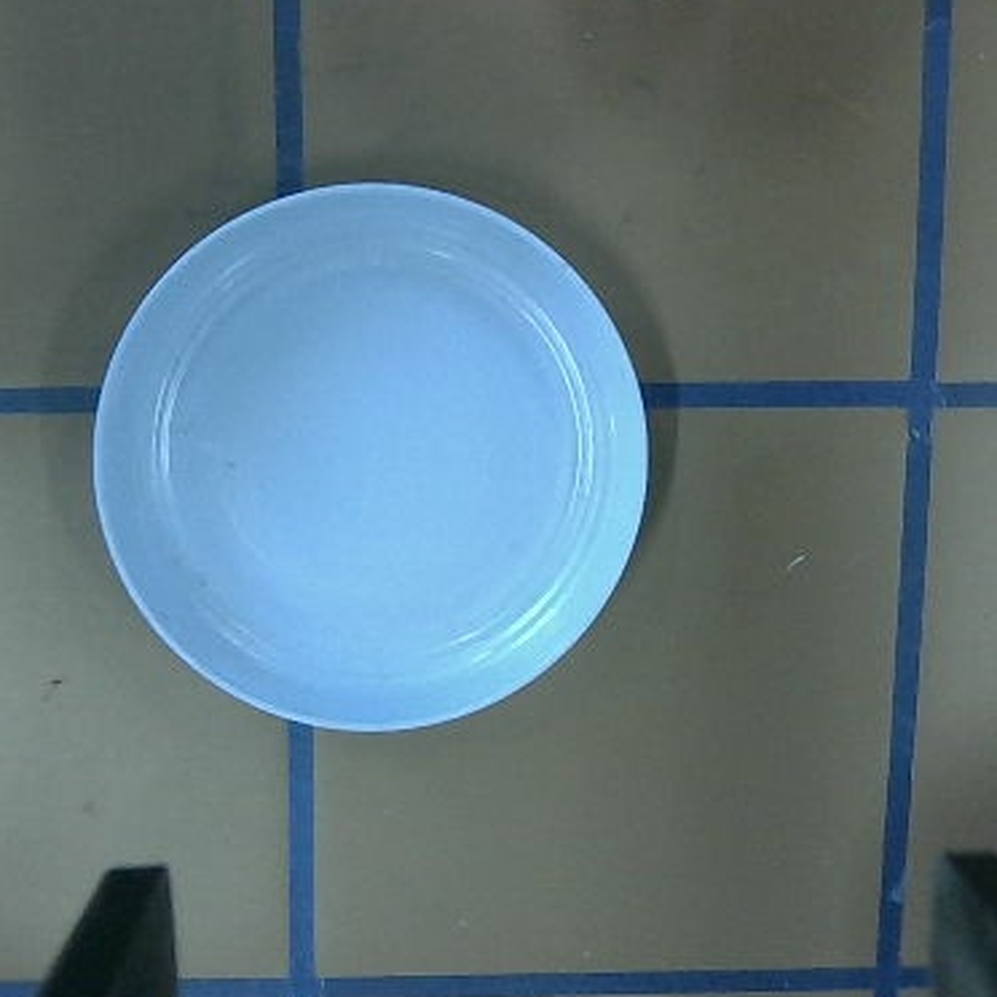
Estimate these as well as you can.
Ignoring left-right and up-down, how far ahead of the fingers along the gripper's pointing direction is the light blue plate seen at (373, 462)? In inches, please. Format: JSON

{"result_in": 12.3}

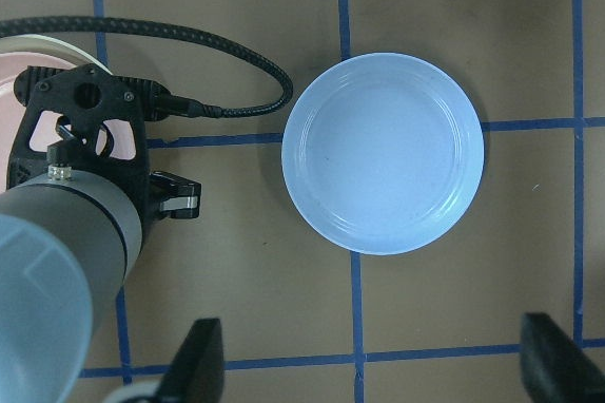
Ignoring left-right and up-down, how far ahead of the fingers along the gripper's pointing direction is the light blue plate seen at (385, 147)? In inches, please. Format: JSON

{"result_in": 13.5}

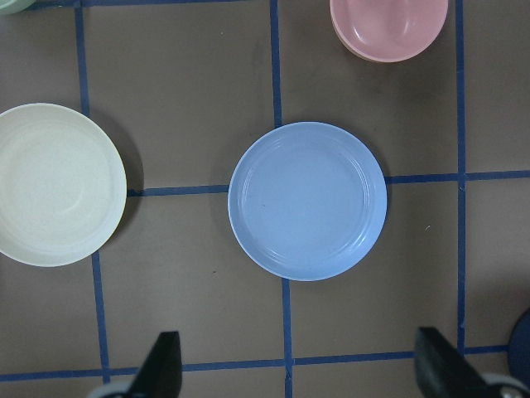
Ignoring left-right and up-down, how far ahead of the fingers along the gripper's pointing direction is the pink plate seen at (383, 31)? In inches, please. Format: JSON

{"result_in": 13.9}

